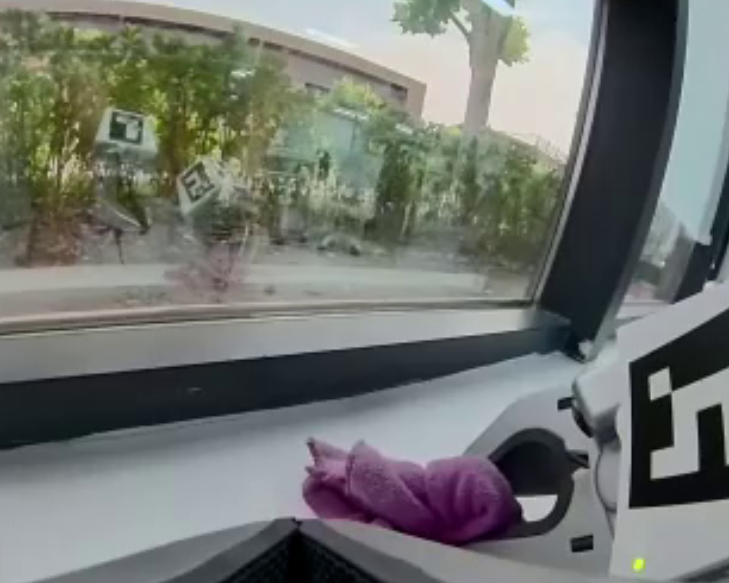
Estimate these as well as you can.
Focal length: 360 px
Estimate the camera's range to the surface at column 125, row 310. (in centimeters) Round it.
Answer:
26 centimetres
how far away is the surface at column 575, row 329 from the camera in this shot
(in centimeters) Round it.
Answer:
58 centimetres
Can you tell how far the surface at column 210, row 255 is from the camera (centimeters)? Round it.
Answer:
30 centimetres
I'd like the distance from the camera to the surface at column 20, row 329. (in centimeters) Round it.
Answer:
20 centimetres
